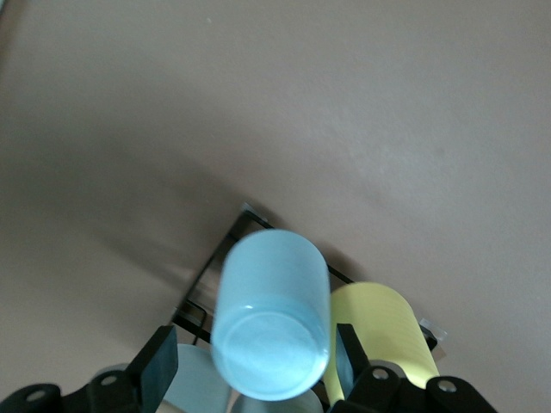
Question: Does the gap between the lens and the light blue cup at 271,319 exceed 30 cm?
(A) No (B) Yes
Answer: A

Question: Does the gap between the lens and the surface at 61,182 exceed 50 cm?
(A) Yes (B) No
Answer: B

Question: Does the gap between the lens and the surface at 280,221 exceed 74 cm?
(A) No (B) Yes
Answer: A

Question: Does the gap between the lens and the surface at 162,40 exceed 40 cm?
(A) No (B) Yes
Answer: A

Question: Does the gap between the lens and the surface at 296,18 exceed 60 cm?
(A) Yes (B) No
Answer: B

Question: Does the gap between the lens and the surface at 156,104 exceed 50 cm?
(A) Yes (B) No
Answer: B

